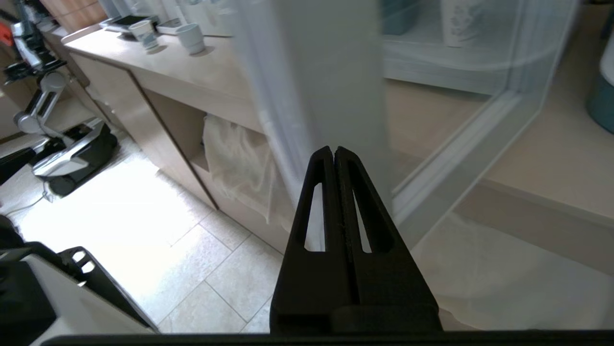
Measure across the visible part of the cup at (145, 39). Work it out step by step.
True span: about 10.2 cm
Edges: (138, 22), (150, 49)
Span in pixels = sqrt((150 - 138)^2 + (49 - 22)^2) = 30 px
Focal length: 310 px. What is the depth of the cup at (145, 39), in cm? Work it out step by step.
Distance = focal length * true span / span in pixels = 310 * 10.2 / 30 = 105.4 cm
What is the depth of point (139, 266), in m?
1.615
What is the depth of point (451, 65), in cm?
51.2
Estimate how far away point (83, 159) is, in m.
2.254
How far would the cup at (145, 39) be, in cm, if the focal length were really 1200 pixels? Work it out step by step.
Distance = focal length * true span / span in pixels = 1200 * 10.2 / 30 = 408.0 cm
